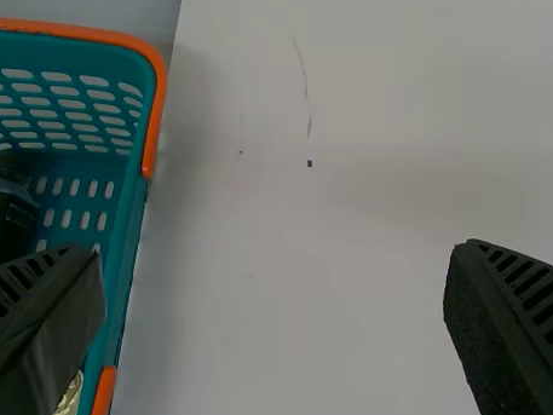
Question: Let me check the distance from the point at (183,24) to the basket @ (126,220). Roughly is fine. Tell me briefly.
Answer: About 9 in, straight-line.

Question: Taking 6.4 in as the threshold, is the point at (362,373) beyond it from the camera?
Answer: yep

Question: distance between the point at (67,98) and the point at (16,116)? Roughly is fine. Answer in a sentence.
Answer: My estimate is 3 in.

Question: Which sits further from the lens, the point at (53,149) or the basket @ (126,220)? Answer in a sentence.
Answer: I think the point at (53,149).

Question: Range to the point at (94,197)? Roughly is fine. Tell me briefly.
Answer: 21 in from the camera.

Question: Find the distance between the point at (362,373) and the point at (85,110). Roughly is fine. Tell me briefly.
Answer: Looks like 14 in.

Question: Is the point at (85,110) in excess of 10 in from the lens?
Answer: yep

